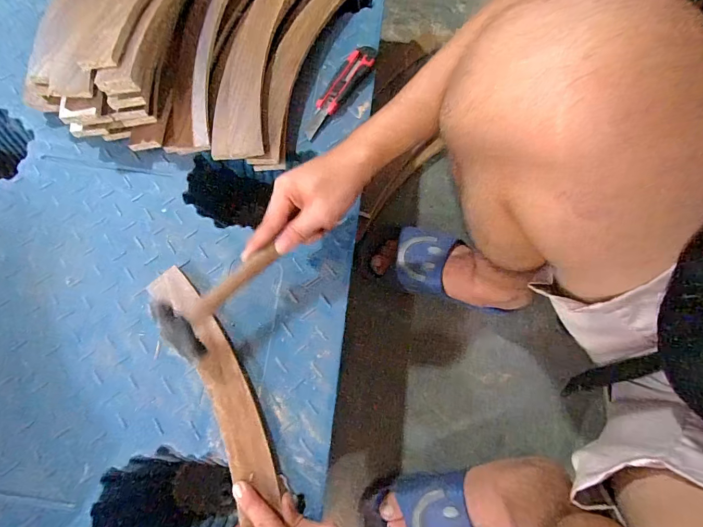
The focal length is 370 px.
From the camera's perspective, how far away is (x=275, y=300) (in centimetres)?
48.3

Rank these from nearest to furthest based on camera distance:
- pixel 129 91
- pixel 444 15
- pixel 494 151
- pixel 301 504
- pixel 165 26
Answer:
pixel 494 151 < pixel 301 504 < pixel 129 91 < pixel 165 26 < pixel 444 15

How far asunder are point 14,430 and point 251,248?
34.5cm

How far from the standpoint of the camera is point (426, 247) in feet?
1.993

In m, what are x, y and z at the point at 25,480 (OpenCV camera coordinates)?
(-0.363, 0.242, 0.404)

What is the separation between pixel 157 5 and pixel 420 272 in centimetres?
54.5

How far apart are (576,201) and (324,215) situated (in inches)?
9.87

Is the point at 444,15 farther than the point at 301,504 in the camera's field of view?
Yes

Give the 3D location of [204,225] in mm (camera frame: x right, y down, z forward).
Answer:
(-203, -52, 505)

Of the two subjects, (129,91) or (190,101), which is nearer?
(129,91)

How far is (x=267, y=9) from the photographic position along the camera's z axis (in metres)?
0.606

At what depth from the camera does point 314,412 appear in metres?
0.447

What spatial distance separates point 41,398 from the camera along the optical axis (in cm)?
43.0

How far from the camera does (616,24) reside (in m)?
0.174

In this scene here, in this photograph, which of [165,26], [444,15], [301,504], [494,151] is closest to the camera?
[494,151]

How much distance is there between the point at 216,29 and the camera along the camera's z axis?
0.575 m

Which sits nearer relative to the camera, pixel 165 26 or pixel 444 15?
pixel 165 26

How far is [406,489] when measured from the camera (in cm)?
52.2

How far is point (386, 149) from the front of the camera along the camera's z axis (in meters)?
0.393

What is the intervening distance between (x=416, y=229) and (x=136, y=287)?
1.408ft

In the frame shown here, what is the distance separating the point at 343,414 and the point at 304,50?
58.6 centimetres

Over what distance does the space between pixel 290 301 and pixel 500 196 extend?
0.308m

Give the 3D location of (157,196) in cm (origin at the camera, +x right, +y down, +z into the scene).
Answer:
(-27.2, -9.3, 51.0)
